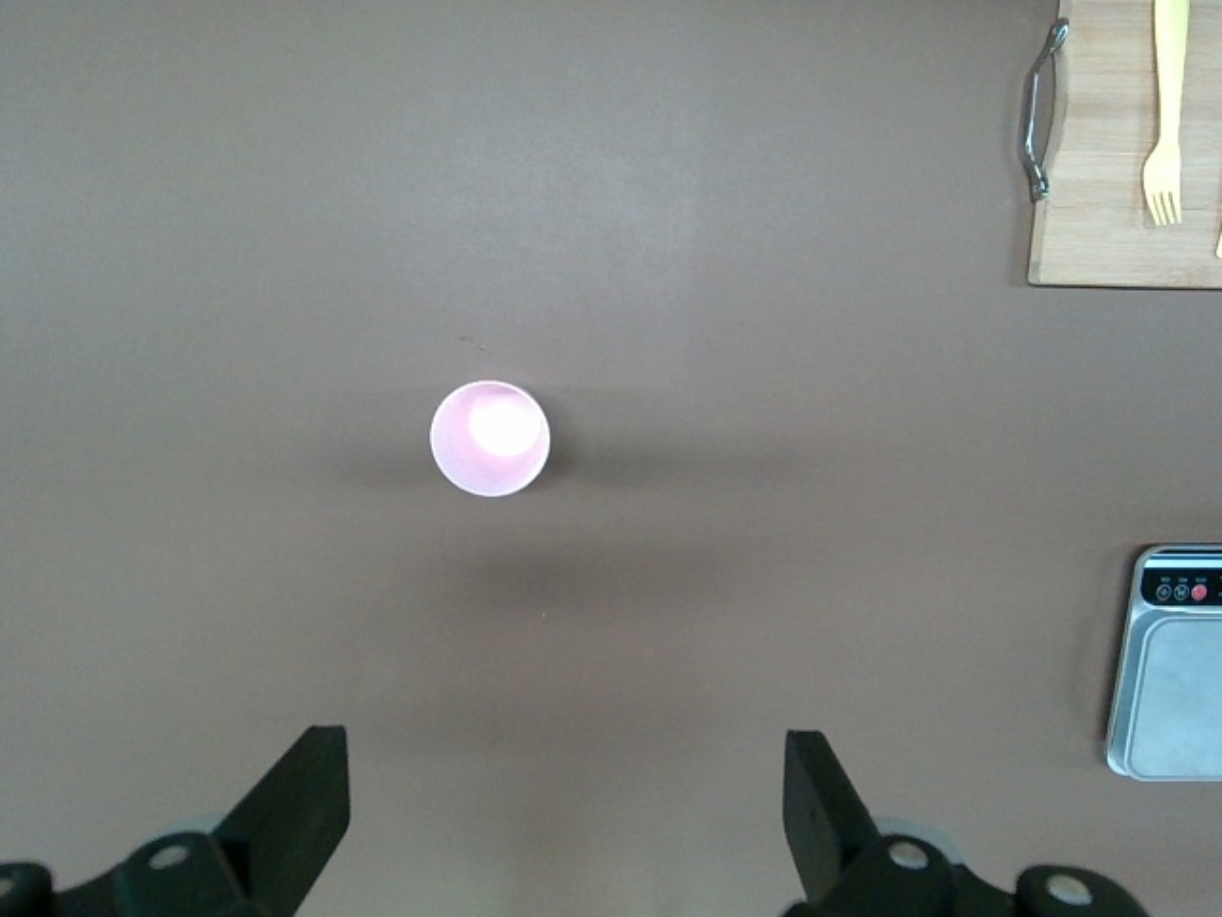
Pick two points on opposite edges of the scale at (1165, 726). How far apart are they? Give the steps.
Physical span ~ 19.7 cm
Edges: (1164, 545), (1164, 780)
Apparent span = 780 - 545 = 235 px
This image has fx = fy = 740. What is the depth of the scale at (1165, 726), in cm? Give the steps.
Distance from the camera = focal length * physical span / apparent span = 740 * 19.7 / 235 = 62.0 cm
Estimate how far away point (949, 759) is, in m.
0.630
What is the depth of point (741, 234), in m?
0.537
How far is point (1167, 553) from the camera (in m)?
0.580
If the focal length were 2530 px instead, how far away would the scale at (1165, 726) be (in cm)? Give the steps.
Distance from the camera = focal length * physical span / apparent span = 2530 * 19.7 / 235 = 212.1 cm
